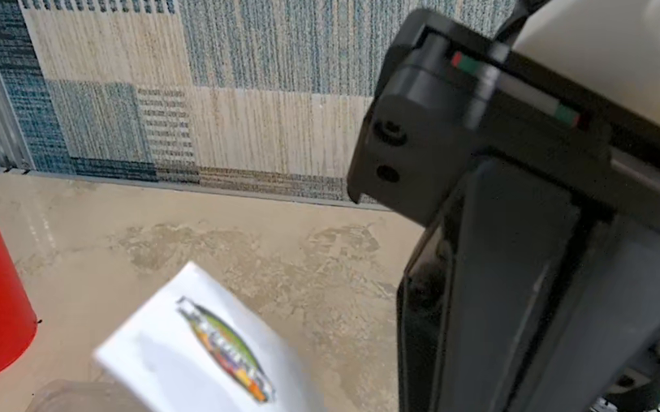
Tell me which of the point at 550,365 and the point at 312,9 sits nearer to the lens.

The point at 550,365.

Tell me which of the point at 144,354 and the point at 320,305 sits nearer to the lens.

The point at 144,354.

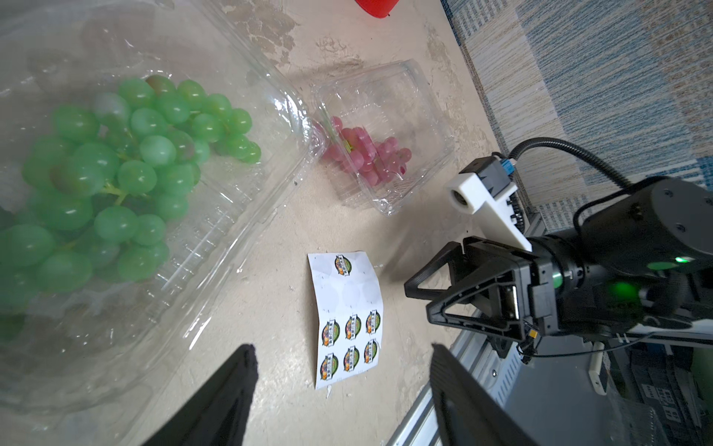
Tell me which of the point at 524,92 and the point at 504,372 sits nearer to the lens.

The point at 504,372.

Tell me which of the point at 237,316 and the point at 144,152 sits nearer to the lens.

The point at 144,152.

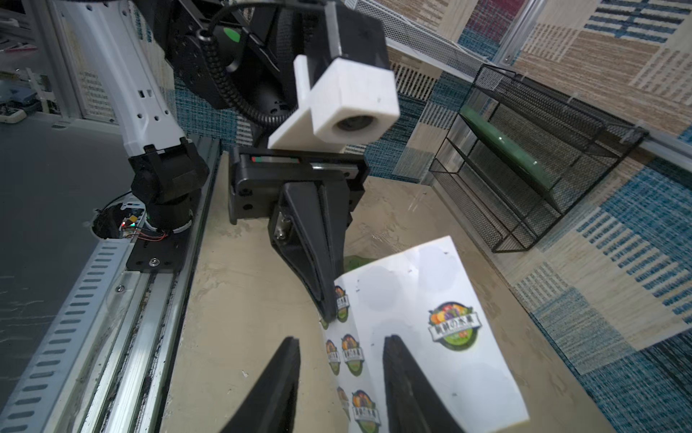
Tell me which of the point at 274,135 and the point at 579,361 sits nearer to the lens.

The point at 274,135.

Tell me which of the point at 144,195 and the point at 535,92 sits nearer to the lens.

The point at 144,195.

